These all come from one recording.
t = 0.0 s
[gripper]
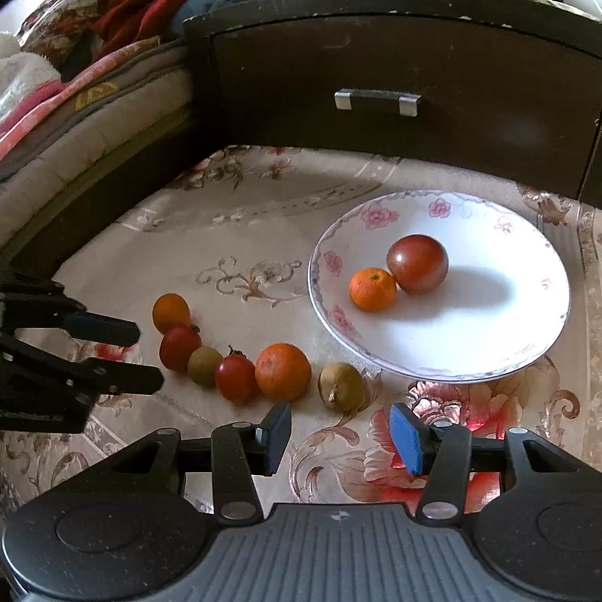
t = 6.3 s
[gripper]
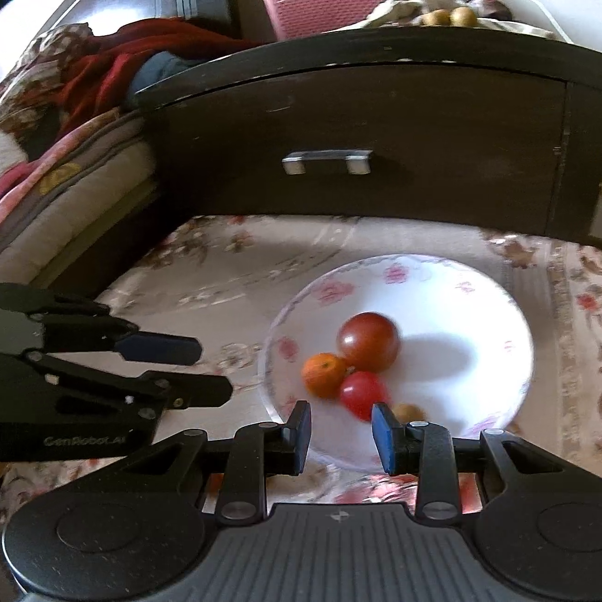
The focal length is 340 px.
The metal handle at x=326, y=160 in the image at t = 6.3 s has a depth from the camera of 31.7 centimetres.
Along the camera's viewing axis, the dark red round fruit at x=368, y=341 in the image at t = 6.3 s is 22.2 centimetres out.
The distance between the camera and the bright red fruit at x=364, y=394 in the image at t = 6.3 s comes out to 20.7 centimetres.
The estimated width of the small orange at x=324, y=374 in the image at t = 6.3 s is 2.9 centimetres.
